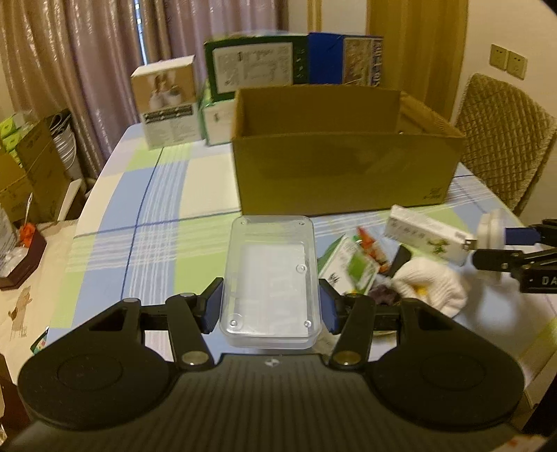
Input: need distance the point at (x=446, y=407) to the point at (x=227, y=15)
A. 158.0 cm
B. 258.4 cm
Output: A
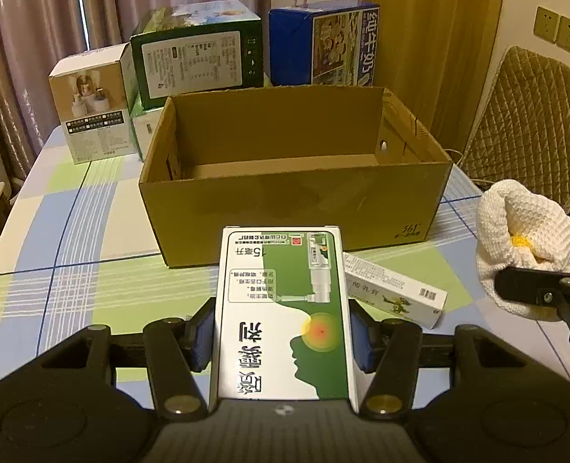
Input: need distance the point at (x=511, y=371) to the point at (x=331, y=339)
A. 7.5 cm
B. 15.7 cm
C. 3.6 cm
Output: A
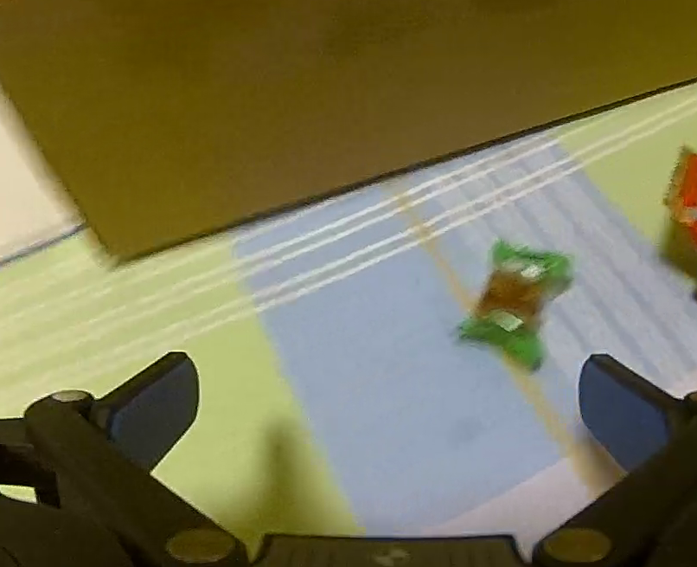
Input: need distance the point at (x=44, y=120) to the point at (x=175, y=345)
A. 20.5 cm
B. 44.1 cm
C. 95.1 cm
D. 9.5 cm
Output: D
